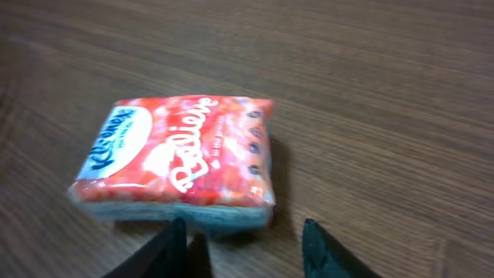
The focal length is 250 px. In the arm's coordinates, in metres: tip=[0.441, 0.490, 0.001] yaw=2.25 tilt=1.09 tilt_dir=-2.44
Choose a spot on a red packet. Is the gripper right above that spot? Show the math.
Red packet: pixel (177, 163)
Going straight down, the gripper lands at: (244, 230)
Offset right in the image ≈ -0.022 m
Offset up in the image ≈ 0.014 m
Image right, in the arm's axes = (cos(yaw), sin(yaw)) = (cos(2.25), sin(2.25)) = (-0.628, 0.778)
Image up, in the arm's axes = (-sin(yaw), cos(yaw)) = (-0.778, -0.628)
Move = offset right × image right + offset up × image up = -0.022 × (-0.628, 0.778) + 0.014 × (-0.778, -0.628) = (0.003, -0.026) m
Target = tip + move = (0.441, 0.490) + (0.003, -0.026) = (0.444, 0.464) m
Length of the move = √(0.003² + (-0.026)²) = 0.026 m
Lined up (within 0.02 m)? 0.026 ≥ 0.02, so no
